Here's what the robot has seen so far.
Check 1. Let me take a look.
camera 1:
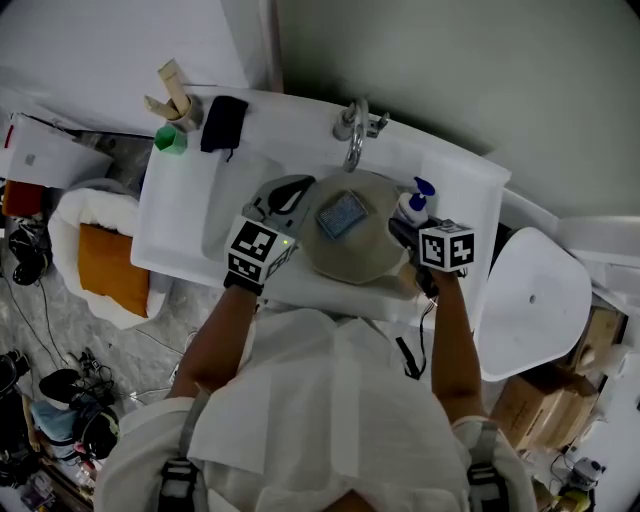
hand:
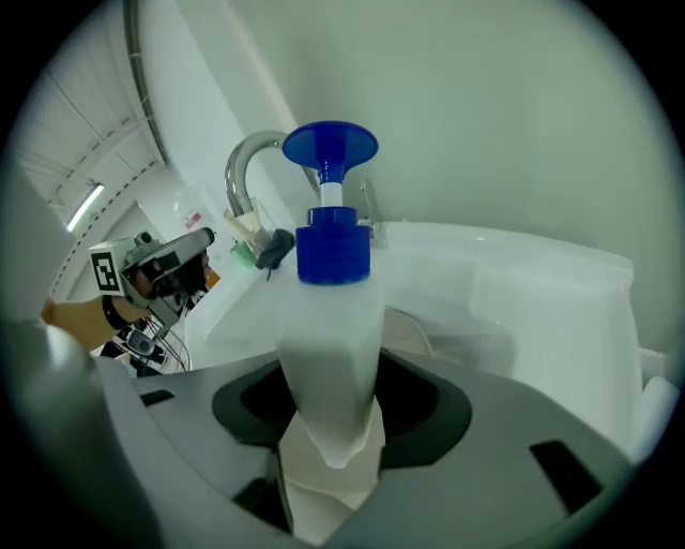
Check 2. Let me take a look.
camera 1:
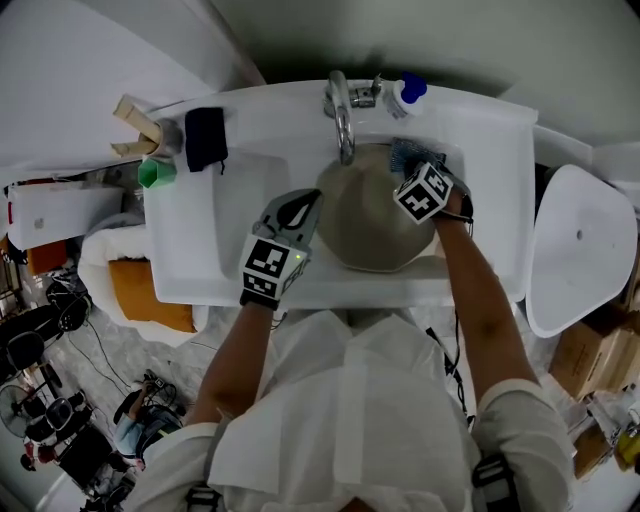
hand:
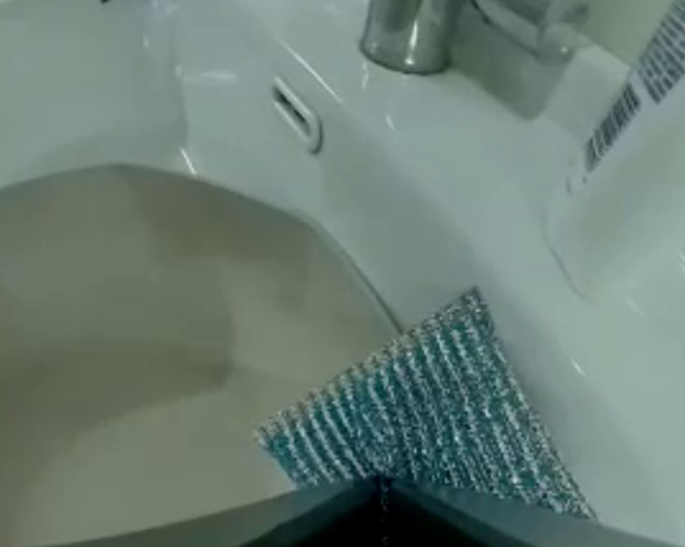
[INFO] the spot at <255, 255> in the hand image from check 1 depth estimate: 57.1 centimetres
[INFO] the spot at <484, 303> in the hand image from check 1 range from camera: 17.2 centimetres
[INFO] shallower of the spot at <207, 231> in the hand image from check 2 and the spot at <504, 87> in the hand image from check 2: the spot at <504, 87> in the hand image from check 2
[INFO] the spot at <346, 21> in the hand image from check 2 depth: 20.4 centimetres
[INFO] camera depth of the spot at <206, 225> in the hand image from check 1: 114.0 centimetres
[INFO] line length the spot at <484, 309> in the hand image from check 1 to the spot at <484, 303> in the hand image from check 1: 0.8 centimetres
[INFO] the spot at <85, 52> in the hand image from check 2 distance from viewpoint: 31.7 centimetres
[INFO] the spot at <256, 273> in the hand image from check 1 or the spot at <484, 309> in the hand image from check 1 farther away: the spot at <256, 273> in the hand image from check 1
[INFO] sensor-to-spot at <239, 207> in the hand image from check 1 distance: 15.3 centimetres
